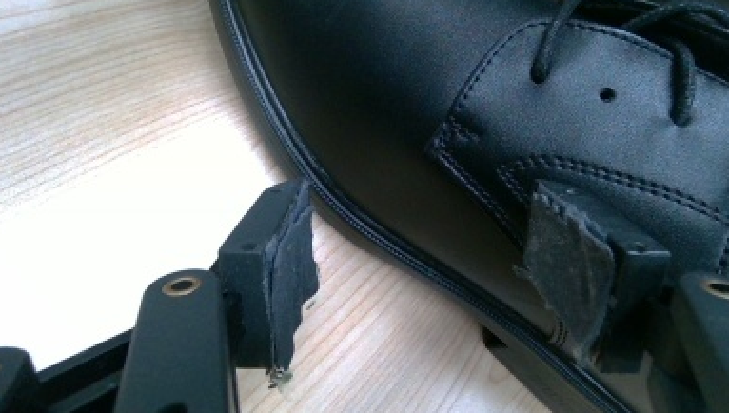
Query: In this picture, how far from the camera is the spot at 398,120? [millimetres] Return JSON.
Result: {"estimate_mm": 111}
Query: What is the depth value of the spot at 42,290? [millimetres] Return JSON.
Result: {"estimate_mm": 123}
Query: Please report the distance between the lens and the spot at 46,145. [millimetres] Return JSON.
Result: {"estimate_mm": 134}
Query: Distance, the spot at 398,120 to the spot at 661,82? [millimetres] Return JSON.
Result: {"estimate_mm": 61}
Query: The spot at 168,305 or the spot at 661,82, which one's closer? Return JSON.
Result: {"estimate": "spot at 168,305"}
